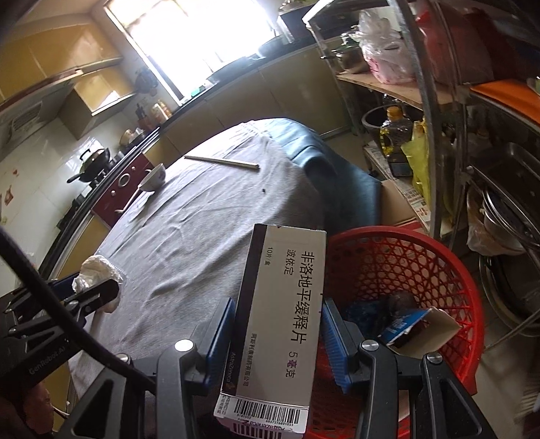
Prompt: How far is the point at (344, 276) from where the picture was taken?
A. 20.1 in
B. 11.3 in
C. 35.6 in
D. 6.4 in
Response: B. 11.3 in

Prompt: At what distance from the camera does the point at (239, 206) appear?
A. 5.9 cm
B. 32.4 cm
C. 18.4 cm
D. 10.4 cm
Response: B. 32.4 cm

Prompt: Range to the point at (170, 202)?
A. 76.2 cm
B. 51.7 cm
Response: B. 51.7 cm

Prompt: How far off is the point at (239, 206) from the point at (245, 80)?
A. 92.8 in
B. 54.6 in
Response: B. 54.6 in

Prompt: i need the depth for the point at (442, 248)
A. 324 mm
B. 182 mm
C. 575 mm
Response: B. 182 mm

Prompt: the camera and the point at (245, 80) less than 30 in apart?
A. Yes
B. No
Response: B. No

